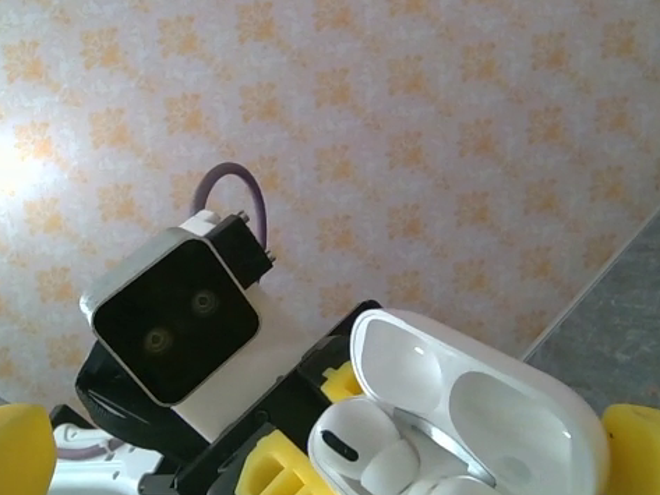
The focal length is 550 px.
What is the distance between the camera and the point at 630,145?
73.6cm

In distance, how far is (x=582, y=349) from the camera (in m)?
0.639

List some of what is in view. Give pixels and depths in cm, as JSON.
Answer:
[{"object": "open case", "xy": [486, 410], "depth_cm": 9.7}]

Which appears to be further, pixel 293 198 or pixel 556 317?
pixel 556 317

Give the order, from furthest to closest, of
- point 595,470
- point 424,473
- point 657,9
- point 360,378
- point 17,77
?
point 657,9 → point 17,77 → point 360,378 → point 424,473 → point 595,470

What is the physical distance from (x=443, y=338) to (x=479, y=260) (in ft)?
2.222

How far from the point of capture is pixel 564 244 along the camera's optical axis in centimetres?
76.4

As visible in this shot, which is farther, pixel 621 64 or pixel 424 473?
pixel 621 64

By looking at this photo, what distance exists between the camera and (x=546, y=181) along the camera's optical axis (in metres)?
0.739

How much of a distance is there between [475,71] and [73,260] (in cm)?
57.6

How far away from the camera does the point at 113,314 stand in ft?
0.510

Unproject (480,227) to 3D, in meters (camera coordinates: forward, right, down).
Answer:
(0.747, 0.205, -0.027)

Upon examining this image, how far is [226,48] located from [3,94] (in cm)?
27.8

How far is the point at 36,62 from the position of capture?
641 mm

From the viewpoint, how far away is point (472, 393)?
0.099 m

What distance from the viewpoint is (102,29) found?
63.8cm

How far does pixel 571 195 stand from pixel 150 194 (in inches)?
22.21

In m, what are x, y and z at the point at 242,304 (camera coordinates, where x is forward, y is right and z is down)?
(0.174, -0.028, 0.018)
